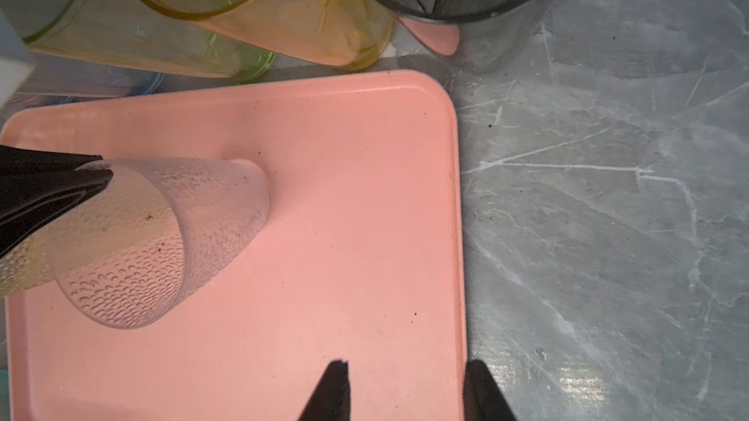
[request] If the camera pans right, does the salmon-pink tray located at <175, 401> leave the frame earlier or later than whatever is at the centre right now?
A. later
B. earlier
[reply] B. earlier
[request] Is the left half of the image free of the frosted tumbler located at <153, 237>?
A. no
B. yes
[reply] A. no
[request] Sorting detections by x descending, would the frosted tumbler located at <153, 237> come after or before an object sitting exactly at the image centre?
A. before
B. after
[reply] B. after
